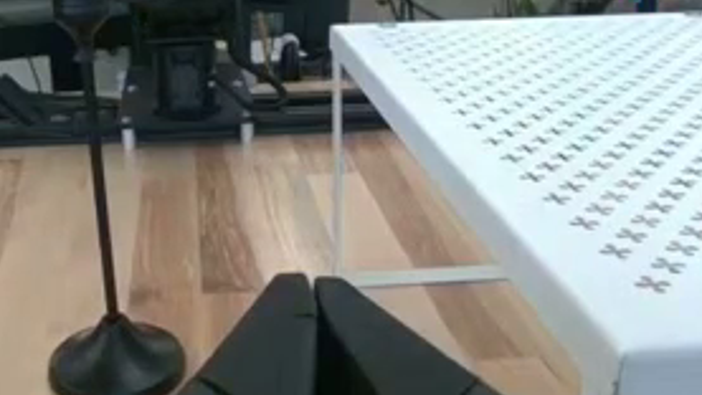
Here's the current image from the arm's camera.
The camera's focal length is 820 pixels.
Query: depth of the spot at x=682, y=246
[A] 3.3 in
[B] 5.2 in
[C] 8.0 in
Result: C
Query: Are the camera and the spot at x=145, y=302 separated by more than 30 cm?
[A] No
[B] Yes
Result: B
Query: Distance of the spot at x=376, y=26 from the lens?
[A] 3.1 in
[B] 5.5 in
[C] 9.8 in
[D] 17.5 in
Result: D
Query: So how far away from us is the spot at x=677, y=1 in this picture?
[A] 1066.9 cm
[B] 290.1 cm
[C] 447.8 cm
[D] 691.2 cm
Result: C
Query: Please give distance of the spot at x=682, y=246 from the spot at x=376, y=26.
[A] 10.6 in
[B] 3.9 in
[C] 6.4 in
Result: A
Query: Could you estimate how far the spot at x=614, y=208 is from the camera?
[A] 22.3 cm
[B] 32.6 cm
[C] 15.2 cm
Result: A
